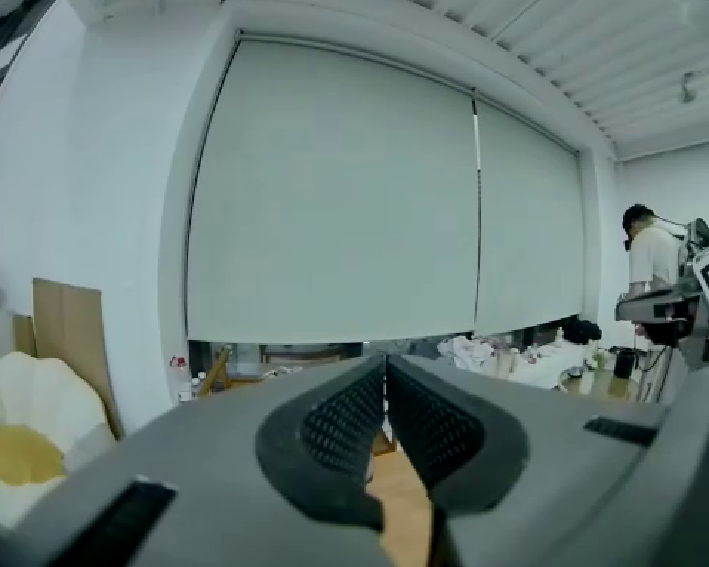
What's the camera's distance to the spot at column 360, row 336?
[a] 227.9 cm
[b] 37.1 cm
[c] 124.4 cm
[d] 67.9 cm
c

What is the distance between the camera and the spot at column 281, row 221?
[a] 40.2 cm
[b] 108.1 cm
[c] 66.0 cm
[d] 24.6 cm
b

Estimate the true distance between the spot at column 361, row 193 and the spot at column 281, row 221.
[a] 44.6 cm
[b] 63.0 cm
a

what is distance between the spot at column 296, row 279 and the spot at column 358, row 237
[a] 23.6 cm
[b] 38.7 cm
b

